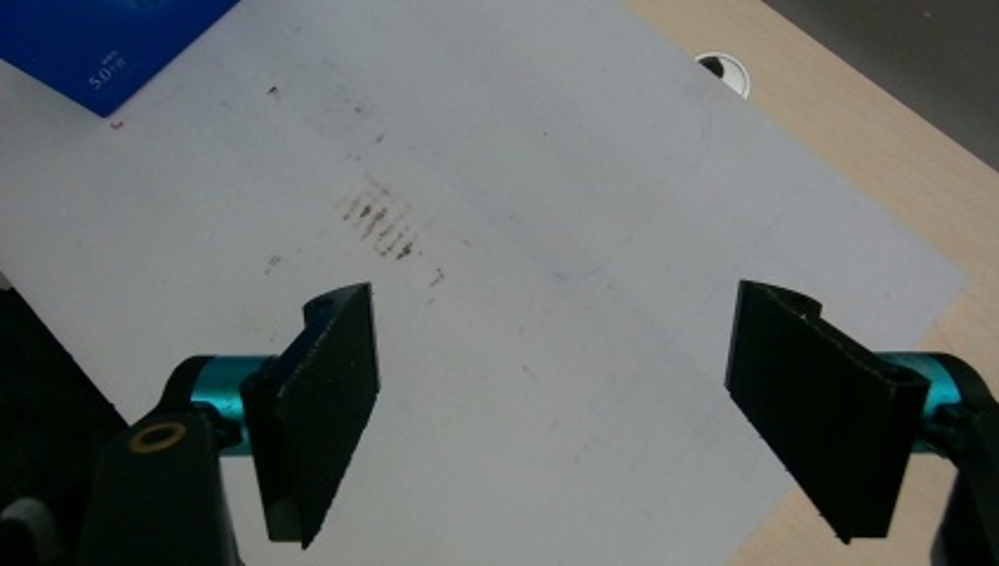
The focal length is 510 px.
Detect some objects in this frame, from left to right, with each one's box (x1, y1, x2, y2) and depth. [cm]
1. blue box: [0, 0, 238, 116]; 38.4 cm
2. white paper sheet: [0, 0, 961, 566]; 38.8 cm

